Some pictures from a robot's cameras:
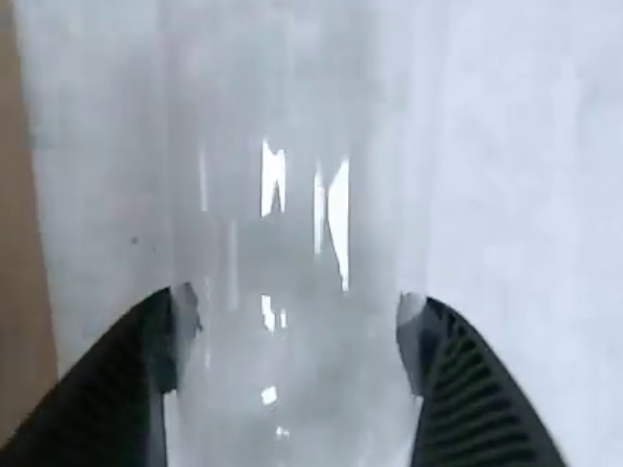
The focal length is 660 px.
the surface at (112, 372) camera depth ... 11 centimeters
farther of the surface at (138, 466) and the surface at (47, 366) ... the surface at (47, 366)
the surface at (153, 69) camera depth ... 14 centimeters
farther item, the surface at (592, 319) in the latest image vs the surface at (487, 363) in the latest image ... the surface at (592, 319) in the latest image
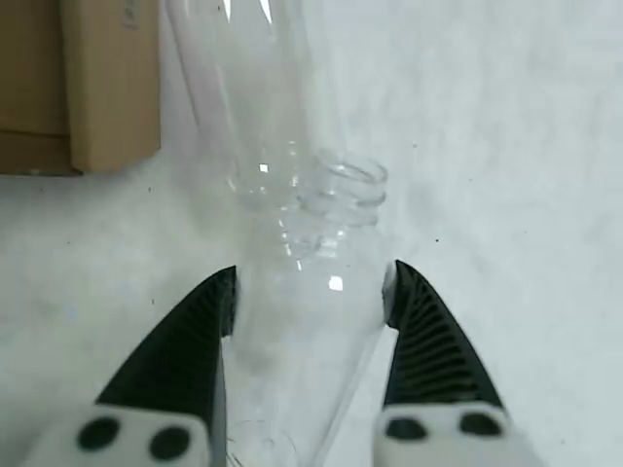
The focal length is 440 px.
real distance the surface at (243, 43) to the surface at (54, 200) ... 9 centimeters
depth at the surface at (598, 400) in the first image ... 14 centimeters
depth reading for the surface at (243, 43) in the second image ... 15 centimeters
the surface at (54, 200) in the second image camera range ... 17 centimeters
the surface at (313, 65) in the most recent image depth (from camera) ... 15 centimeters
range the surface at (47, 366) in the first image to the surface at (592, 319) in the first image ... 12 centimeters
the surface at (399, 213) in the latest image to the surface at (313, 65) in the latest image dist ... 6 centimeters
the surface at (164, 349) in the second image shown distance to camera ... 10 centimeters
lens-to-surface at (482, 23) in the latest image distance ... 15 centimeters
